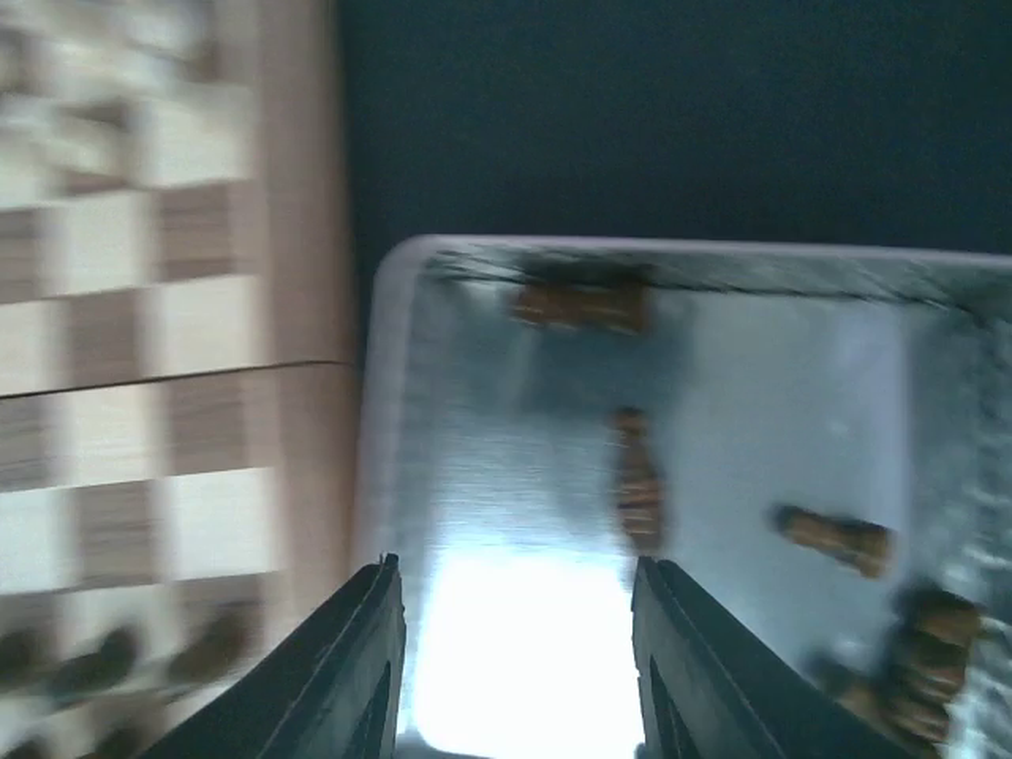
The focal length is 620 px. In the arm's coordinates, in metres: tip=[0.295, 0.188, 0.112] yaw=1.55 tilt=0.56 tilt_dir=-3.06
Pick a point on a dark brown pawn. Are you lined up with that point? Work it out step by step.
Dark brown pawn: pixel (859, 544)
Where the gripper would land: (534, 521)
Offset right in the image ≈ 0.092 m
Offset up in the image ≈ -0.005 m
Image right, in the arm's axes = (cos(yaw), sin(yaw)) = (cos(1.55), sin(1.55)) = (0.021, 1.000)
Image up, in the arm's axes = (-sin(yaw), cos(yaw)) = (-1.000, 0.021)
Move = offset right × image right + offset up × image up = 0.092 × (0.021, 1.000) + (-0.005) × (-1.000, 0.021) = (0.007, 0.092) m
New position = tip + move = (0.295, 0.188) + (0.007, 0.092) = (0.302, 0.280) m
Distance to move = √(0.007² + 0.092²) = 0.092 m
Lined up (within 0.02 m)? 0.092 ≥ 0.02, so no
